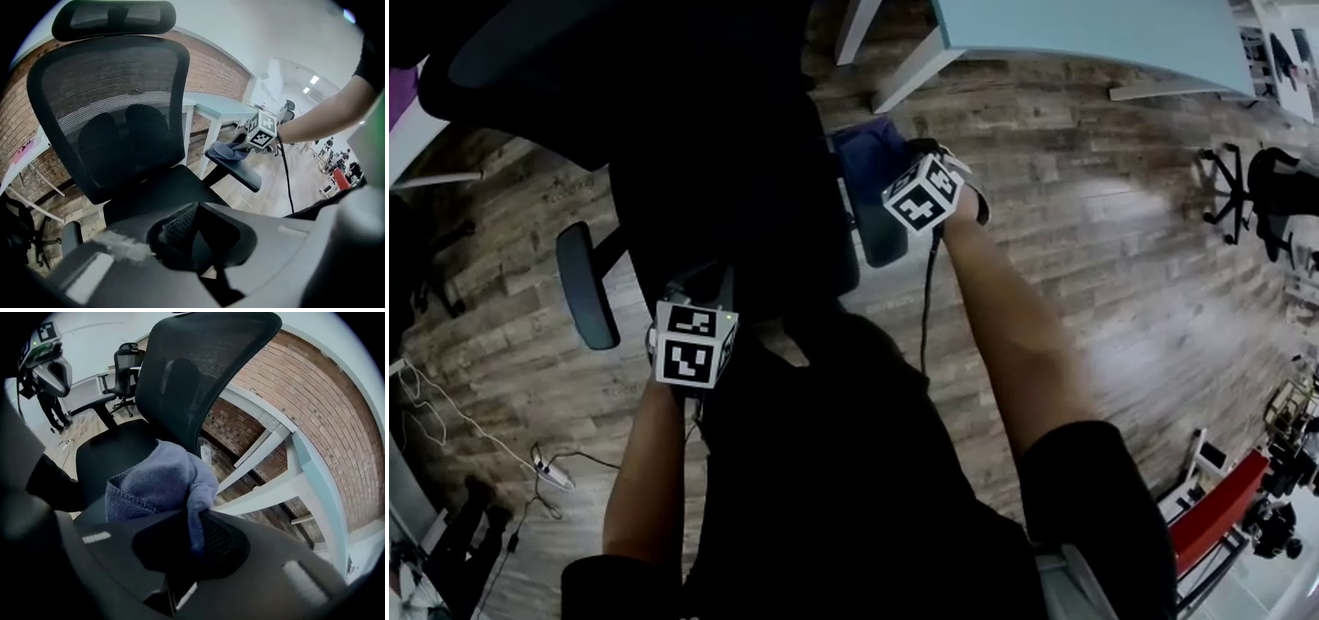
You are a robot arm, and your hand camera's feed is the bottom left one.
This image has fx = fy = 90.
The spot at pixel [230, 400] has a depth from the camera of 308 millimetres.
Straight-line distance, the spot at pixel [143, 457] to the spot at pixel [242, 435]: 925 millimetres.
In this image, the depth of the spot at pixel [233, 447] is roughly 1010 millimetres.
Along the camera's viewing axis, the spot at pixel [193, 410] is 225 millimetres out.
The Euclidean distance from the spot at pixel [193, 410] to the spot at pixel [177, 393] measures 85 millimetres.
The camera is separated from the spot at pixel [143, 457] by 336 millimetres.
The image puts the spot at pixel [199, 523] at a depth of 94 millimetres.
From the look of it, the spot at pixel [177, 393] is 232 millimetres from the camera.
